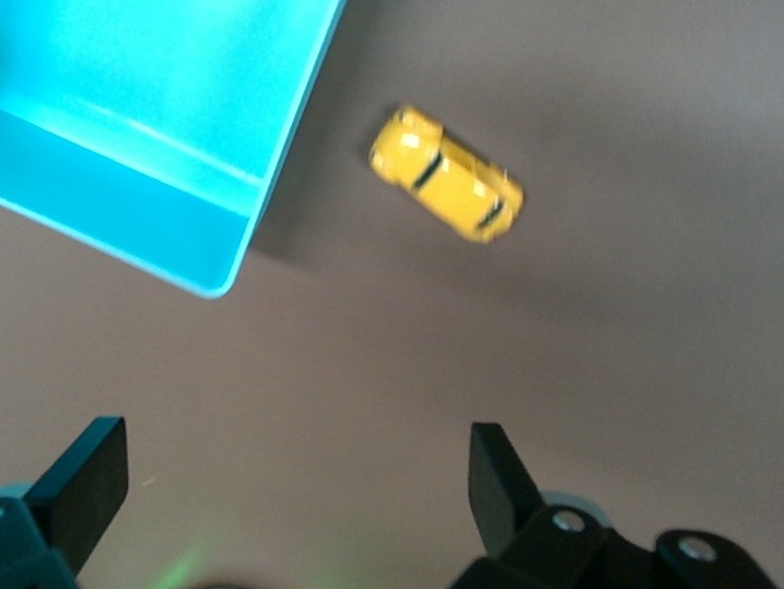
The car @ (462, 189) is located 24.3 cm from the end effector's fingertips.
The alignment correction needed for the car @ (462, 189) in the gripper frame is 9.0 cm to the right and 7.2 cm up.
